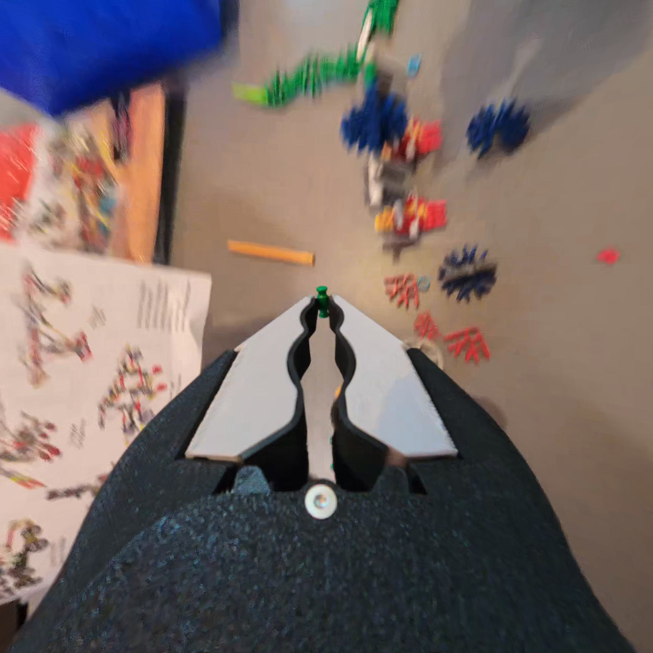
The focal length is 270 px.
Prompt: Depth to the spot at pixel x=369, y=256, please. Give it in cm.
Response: 22.1 cm.

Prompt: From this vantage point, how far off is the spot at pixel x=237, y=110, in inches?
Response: 10.5 in.

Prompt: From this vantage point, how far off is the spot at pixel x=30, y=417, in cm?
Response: 13.5 cm.

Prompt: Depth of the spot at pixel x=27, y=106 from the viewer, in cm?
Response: 37.5 cm.

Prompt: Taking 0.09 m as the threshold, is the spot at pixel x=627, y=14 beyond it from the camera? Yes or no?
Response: Yes.

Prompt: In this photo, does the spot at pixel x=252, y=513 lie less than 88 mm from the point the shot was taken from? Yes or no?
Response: Yes.

